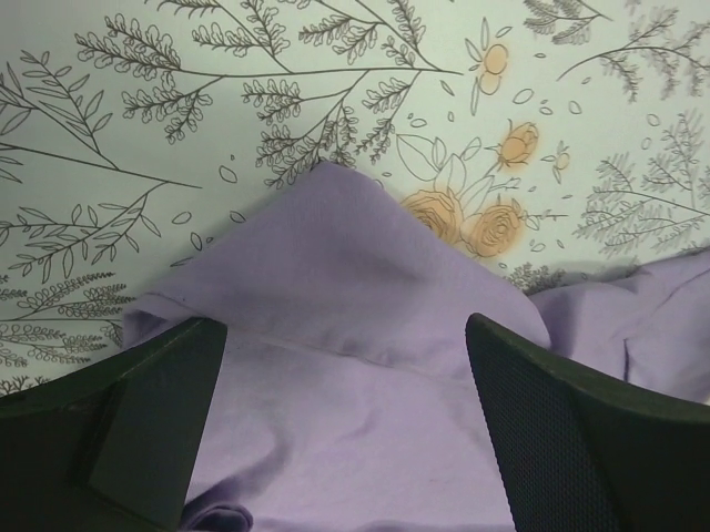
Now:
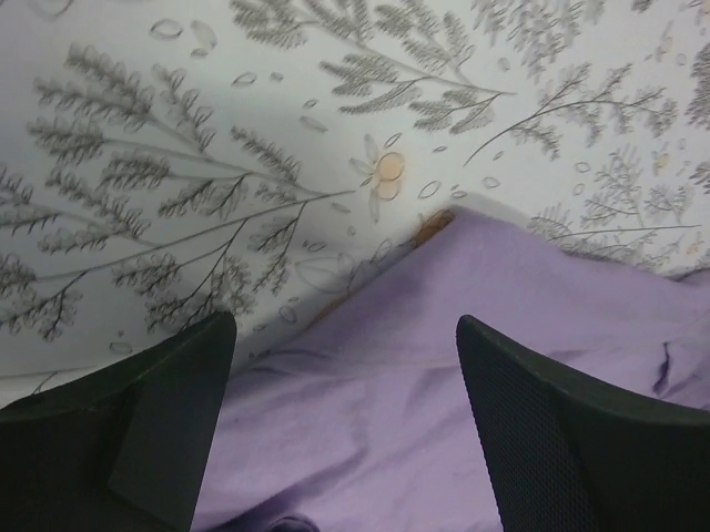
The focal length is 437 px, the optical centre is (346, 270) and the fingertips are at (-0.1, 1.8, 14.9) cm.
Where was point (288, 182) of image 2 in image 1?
[411, 44]
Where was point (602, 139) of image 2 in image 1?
[675, 95]
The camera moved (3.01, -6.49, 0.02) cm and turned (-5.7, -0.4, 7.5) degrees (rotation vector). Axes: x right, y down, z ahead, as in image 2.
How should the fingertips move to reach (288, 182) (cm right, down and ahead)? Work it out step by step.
Same point in image 1: (411, 44)
Lens distortion: small
Corrected for the turn = (411, 44) rotated by (5.7, 0.4, -7.5) degrees = (383, -22)
Parallax in y = -22 − 182 = -204 px
Pixels from centre = -22 − 270 = -292 px
Depth = (focal length × move down − pixels from centre × move ahead) ÷ parallax = (437 × (-6.49) − (-292) × 0.02) ÷ (-204) = (-2836.13 − (-5.84)) ÷ (-204) = -2830.29 ÷ (-204) = 13.9 cm
Right of the camera = (x − centre x) × depth ÷ focal length = (288 − 346) × 13.9 ÷ 437 = -1.8 cm
Down from the camera = (y − centre y) × depth ÷ focal length = (182 − 270) × 13.9 ÷ 437 = -2.8 cm
From the fingertips = (right, down, depth) − fingertips = (-1.8, -2.8, 13.9) − (-0.1, 1.8, 14.9) = (-1.7, -4.6, -1.0) cm
Between the fingers? no
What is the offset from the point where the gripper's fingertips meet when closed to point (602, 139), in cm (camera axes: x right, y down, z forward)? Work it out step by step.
Same point in image 1: (675, 95)
Lens distortion: small
Corrected for the turn = (675, 95) rotated by (5.7, 0.4, -7.5) degrees = (667, -4)
Parallax in y = -4 − 139 = -143 px
Pixels from centre = -4 − 270 = -274 px
Depth = (focal length × move down − pixels from centre × move ahead) ÷ parallax = (437 × (-6.49) − (-274) × 0.02) ÷ (-143) = (-2836.13 − (-5.48)) ÷ (-143) = -2830.65 ÷ (-143) = 19.8 cm
Right of the camera ≈ 11.8 cm
Down from the camera ≈ -6.0 cm
From the fingertips = (right, down, depth) − fingertips = (11.8, -6.0, 19.8) − (-0.1, 1.8, 14.9) = (11.9, -7.8, 4.9) cm
Between the fingers? no
